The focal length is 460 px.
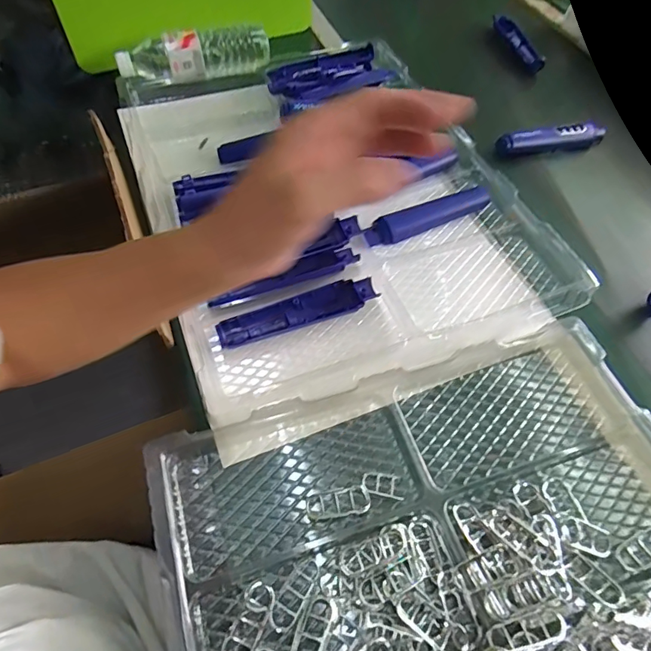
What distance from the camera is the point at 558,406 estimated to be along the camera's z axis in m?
0.437

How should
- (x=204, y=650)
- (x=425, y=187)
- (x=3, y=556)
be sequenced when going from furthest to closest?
(x=425, y=187), (x=3, y=556), (x=204, y=650)

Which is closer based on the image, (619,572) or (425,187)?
(619,572)

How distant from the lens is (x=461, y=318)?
0.477 metres

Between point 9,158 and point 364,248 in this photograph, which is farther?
point 9,158

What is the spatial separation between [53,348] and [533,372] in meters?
0.427

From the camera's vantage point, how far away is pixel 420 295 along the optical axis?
1.630 feet

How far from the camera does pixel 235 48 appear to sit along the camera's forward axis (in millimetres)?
730

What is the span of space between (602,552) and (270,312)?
1.165ft

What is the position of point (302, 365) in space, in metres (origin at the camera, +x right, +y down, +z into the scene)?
(-0.023, 0.039, 0.455)

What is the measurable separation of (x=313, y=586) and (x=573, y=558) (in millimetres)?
206

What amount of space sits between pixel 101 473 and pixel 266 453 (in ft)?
1.087

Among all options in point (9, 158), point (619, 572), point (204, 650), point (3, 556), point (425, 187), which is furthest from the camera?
point (9, 158)

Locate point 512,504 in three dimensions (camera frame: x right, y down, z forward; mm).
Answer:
(156, 149, 382)

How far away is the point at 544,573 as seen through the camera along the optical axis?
0.337 metres

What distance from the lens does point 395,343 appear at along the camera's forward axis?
1.505 feet

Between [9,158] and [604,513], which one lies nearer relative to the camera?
[604,513]

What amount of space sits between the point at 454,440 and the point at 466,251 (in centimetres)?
23.2

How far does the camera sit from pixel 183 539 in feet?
1.178

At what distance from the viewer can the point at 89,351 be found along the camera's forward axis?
36.8 cm

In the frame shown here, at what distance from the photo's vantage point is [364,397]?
1.401 feet

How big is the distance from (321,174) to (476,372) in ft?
0.932

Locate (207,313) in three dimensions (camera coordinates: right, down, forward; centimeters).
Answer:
(-11.8, -1.2, 45.8)
